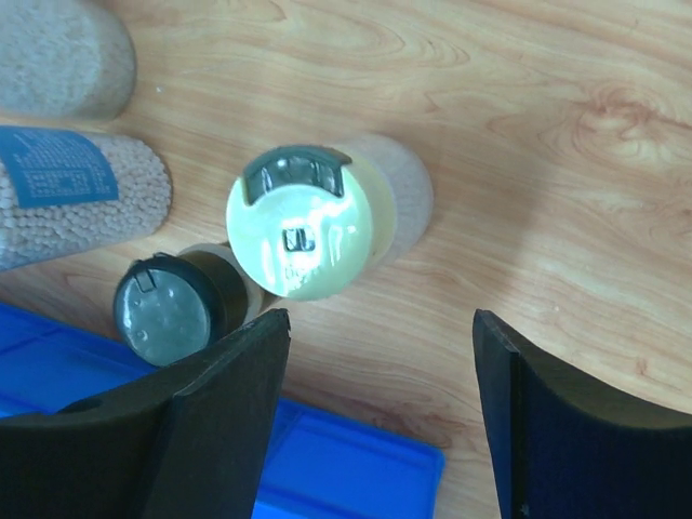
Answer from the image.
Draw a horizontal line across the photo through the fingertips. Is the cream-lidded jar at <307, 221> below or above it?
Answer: above
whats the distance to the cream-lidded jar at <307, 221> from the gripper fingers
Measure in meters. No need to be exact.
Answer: 0.04 m
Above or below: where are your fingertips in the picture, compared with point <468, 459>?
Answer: above
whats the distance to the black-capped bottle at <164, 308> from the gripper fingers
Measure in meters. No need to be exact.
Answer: 0.07 m
